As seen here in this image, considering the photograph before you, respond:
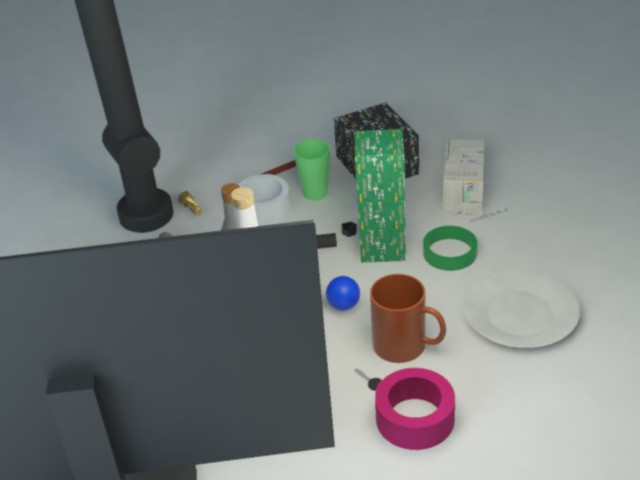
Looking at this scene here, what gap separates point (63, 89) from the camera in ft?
7.55

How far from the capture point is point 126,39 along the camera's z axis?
2.46m

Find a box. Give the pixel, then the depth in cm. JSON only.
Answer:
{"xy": [463, 177], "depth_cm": 182.0}

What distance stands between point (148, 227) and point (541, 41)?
101.9 cm

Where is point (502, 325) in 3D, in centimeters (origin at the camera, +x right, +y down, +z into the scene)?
(28.7, 13.5, 162.8)

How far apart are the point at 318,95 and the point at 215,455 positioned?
3.465 ft

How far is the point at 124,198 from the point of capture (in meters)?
1.91

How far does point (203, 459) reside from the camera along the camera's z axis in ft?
4.41

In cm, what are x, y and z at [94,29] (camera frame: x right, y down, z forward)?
(-35.7, -33.3, 163.6)

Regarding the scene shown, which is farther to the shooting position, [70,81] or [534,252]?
[70,81]

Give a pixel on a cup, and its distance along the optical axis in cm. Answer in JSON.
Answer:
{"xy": [313, 167], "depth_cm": 186.3}

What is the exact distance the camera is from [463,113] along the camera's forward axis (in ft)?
6.94

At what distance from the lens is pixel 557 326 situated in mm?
1610

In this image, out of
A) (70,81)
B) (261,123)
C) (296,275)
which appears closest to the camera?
(296,275)

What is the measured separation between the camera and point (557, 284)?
5.500ft

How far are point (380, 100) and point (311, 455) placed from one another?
94.3 cm

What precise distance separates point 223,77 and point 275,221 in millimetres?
554

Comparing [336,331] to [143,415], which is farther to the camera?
[336,331]

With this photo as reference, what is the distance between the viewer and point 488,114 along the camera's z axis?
6.910 ft
